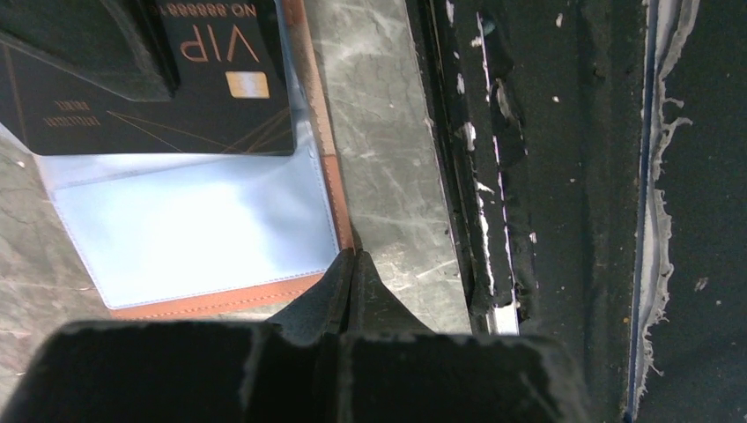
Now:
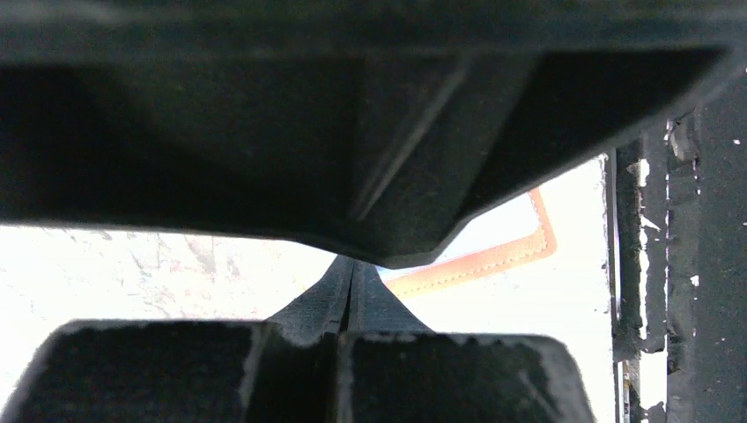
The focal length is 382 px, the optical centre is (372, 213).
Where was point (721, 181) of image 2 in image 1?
[545, 141]
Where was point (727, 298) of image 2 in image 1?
[562, 251]
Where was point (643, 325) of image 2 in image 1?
[491, 283]
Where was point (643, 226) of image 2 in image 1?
[478, 190]
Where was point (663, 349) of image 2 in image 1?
[511, 302]
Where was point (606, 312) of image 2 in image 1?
[456, 274]
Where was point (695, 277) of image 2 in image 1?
[532, 234]
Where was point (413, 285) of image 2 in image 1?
[263, 265]
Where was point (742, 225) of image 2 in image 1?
[569, 181]
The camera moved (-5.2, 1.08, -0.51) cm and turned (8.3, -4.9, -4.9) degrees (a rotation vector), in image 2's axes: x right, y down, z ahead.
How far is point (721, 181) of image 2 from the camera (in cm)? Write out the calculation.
In image 1: (545, 141)
Lens distortion: small
Corrected for the turn = (545, 141) rotated by (-8.3, 4.9, 4.9) degrees = (587, 212)
Parallax in x = 587 - 721 = -134 px
Pixels from centre = 587 - 372 = 215 px
Depth = (focal length * move right - pixels from centre * move ahead) / parallax = (382 * (-5.2) - 215 * (-0.51)) / (-134) = (-1986.4 - (-109.65)) / (-134) = -1876.75 / (-134) = 14.0 cm
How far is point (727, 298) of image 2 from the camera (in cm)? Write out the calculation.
In image 1: (562, 251)
Lens distortion: small
Corrected for the turn = (562, 251) rotated by (-8.3, 4.9, 4.9) degrees = (604, 330)
Parallax in x = 604 - 727 = -123 px
Pixels from centre = 604 - 372 = 232 px
Depth = (focal length * move right - pixels from centre * move ahead) / parallax = (382 * (-5.2) - 232 * (-0.51)) / (-123) = (-1986.4 - (-118.32)) / (-123) = -1868.08 / (-123) = 15.2 cm
